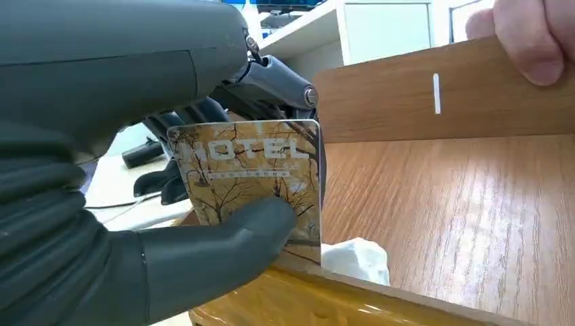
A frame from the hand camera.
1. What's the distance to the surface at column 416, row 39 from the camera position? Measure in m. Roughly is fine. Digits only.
0.48
